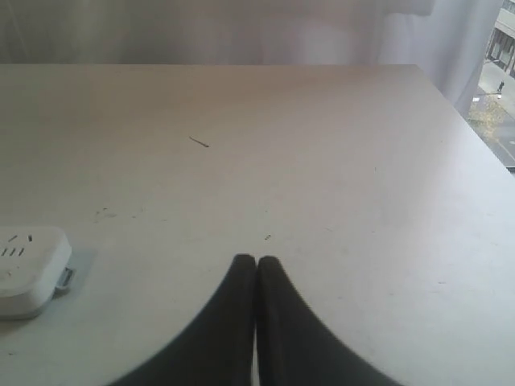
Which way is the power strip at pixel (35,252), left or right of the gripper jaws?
Horizontally, the power strip at pixel (35,252) is offset from the gripper to the left.
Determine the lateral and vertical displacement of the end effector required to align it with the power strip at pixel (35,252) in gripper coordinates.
To line the gripper up with the power strip at pixel (35,252) in its own frame, it should move 6.4 in to the left and 3.4 in down.
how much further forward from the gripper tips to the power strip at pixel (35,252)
The forward distance from the fingertips along the gripper's pointing direction to the power strip at pixel (35,252) is 6.2 in.
